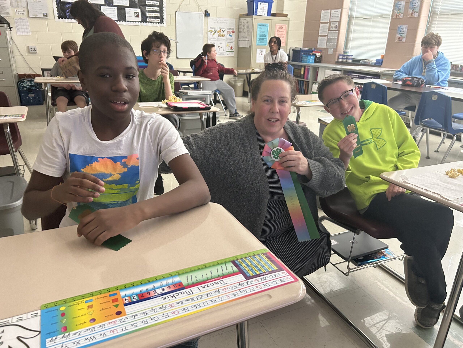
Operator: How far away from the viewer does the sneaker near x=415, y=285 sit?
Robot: 1788 millimetres.
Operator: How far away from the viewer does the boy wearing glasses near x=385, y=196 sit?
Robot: 1869 millimetres.
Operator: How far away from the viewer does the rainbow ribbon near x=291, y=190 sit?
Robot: 1687 millimetres.
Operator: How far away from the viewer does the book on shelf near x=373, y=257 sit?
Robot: 2019 millimetres.
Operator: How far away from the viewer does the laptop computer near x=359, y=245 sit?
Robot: 2084 millimetres.
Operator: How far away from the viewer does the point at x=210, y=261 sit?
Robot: 1137 millimetres.
